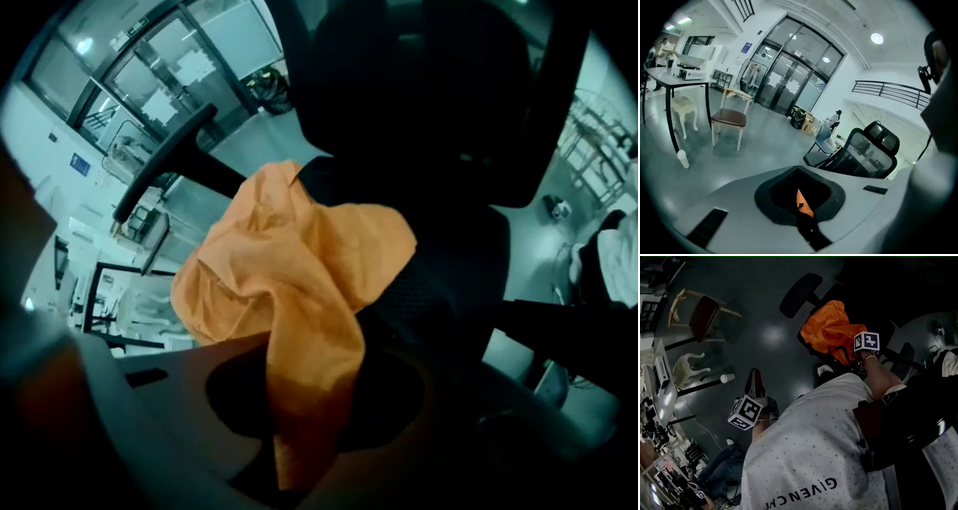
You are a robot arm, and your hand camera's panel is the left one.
Roughly how far is the surface at column 192, row 233 from the surface at column 232, row 115 in the actual scene in metres?
Answer: about 2.38 metres
From where this photo was taken, how far away is the surface at column 289, row 113 in metres?
Answer: about 1.66 metres
Determine the distance from the surface at column 230, row 123 to the surface at column 289, row 113. Use metres.
Answer: about 1.29 metres
What's the range from the camera to the surface at column 257, row 133 in metres?
Answer: about 1.72 metres
At what distance from the camera does the surface at column 272, row 118 appear in metres?
Answer: about 1.78 metres
For the surface at column 192, row 233 and the surface at column 254, row 146, which is farther from the camera?
Answer: the surface at column 254, row 146
I'd like the distance from the camera to the surface at column 230, row 123. Use metres.
Answer: about 2.04 metres
Now find how far the surface at column 257, row 133 is from the surface at column 254, row 146. Use metres.
Answer: about 0.39 metres
